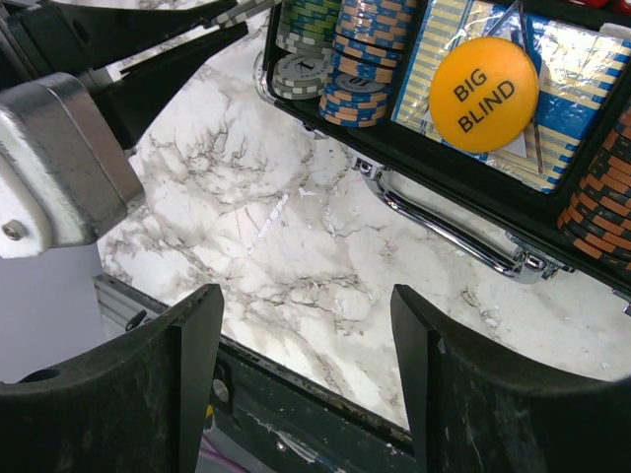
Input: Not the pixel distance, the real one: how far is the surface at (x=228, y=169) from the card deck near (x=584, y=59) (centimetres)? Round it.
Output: approx 30 centimetres
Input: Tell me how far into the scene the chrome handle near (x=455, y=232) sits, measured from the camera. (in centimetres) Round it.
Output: 25 centimetres from the camera.
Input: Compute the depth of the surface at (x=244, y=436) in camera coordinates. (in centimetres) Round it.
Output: Approximately 51 centimetres.
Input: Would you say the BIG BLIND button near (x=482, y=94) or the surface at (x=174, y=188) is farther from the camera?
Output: the surface at (x=174, y=188)
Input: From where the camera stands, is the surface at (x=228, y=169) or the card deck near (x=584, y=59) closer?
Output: the card deck near (x=584, y=59)
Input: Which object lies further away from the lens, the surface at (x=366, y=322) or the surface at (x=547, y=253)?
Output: The surface at (x=366, y=322) is more distant.
